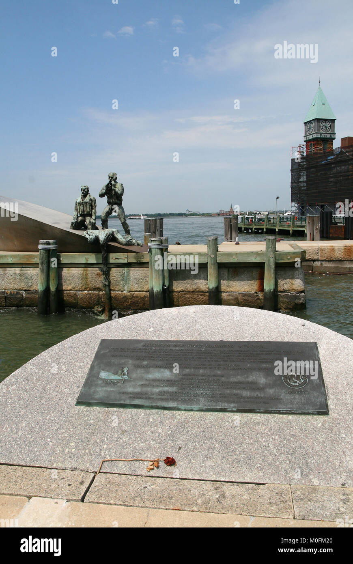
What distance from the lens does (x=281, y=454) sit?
2.98m

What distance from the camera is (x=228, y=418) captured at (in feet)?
10.7

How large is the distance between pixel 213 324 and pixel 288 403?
1.31 m

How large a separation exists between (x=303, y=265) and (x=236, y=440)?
11828mm

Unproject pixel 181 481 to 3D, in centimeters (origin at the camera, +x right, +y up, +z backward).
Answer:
(4, -139, -284)

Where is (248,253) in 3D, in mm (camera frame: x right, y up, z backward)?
(1533, 600, -8695)

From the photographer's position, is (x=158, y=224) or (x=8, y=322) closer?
(x=8, y=322)

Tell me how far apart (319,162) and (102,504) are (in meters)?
48.5

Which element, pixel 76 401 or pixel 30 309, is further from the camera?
pixel 30 309

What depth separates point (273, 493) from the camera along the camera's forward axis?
2684mm

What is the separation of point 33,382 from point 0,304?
6.71 meters

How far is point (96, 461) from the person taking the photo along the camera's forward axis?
307 cm

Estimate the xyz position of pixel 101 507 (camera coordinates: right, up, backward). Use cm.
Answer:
(-48, -144, -260)

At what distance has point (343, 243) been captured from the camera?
575 inches

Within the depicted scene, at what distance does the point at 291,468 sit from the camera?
2.89 metres

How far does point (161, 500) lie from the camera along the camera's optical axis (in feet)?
8.71

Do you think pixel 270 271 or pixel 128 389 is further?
pixel 270 271

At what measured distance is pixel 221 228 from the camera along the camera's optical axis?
62688 millimetres

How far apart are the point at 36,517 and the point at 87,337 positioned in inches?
78.6

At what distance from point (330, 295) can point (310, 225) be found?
28.1 feet

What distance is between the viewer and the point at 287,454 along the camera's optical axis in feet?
9.78
